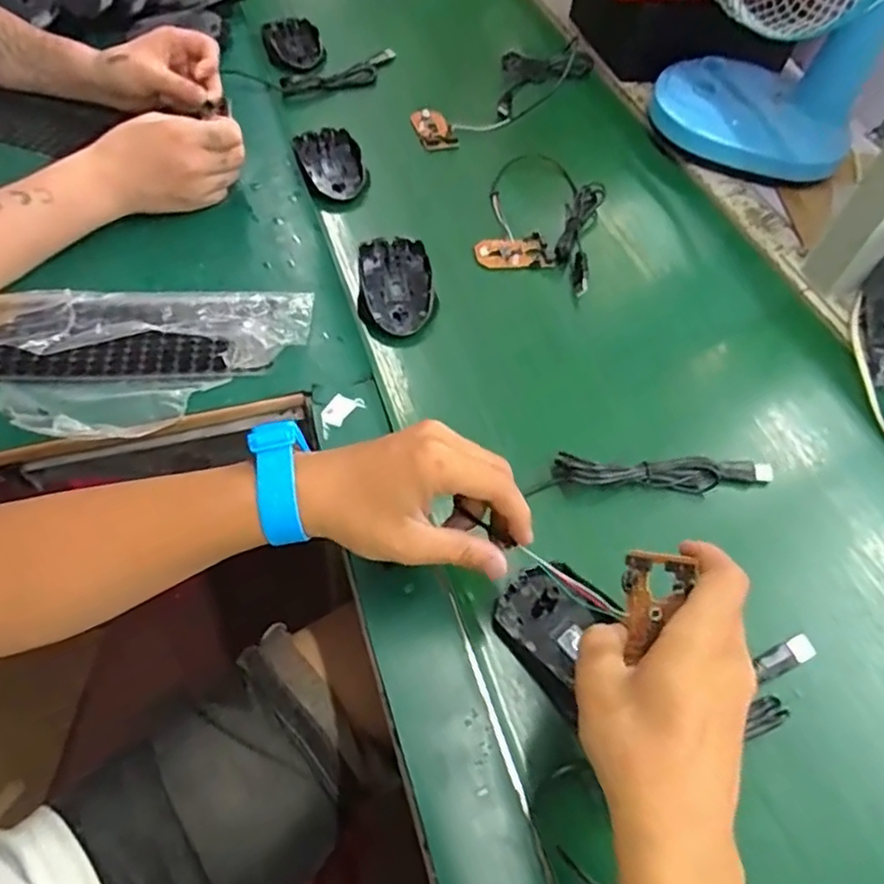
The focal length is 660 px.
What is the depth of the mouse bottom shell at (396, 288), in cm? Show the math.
Endpoints: (395, 237), (396, 338)
True size ≈ 8.7 cm
Size in the image = √((396 − 395)² + (338 − 237)²) = 101 px
Distance = focal length × true size / size in the image = 660 × 8.7 / 101 = 56.9 cm
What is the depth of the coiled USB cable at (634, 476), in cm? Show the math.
Endpoints: (550, 474), (773, 472)
True size ≈ 15.7 cm
Size in the image = √((773 − 550)² + (474 − 472)²) = 223 px
Distance = focal length × true size / size in the image = 660 × 15.7 / 223 = 46.5 cm
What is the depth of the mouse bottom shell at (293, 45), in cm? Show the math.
Endpoints: (263, 45), (323, 45)
True size ≈ 7.3 cm
Size in the image = 323 − 263 = 60 px
Distance = focal length × true size / size in the image = 660 × 7.3 / 60 = 80.3 cm
